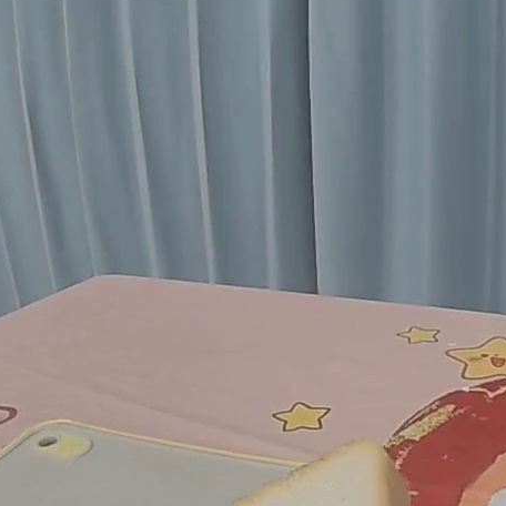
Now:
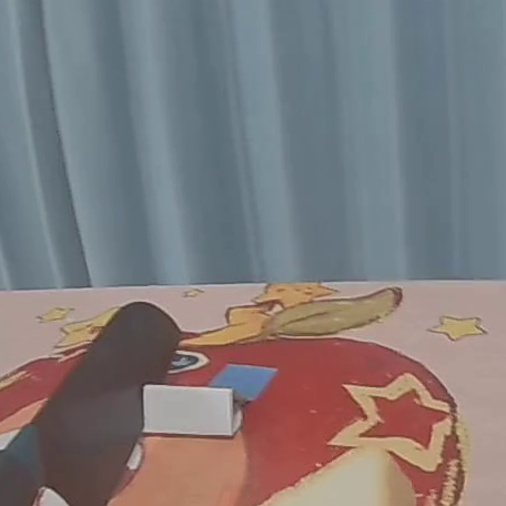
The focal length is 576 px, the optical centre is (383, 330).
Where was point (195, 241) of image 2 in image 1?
[439, 263]
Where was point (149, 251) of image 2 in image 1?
[380, 266]
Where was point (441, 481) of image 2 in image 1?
out of view
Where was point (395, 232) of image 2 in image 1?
out of view
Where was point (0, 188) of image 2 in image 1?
[223, 178]
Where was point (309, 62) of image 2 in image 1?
out of view
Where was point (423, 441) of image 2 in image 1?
out of view
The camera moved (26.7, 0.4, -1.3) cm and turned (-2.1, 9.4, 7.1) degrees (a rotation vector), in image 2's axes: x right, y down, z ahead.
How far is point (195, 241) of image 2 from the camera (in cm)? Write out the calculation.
In image 1: (439, 263)
Lens distortion: too large to triangulate
Depth ≈ 105.4 cm
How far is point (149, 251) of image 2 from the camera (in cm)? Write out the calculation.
In image 1: (380, 266)
Lens distortion: too large to triangulate
Depth ≈ 109.6 cm
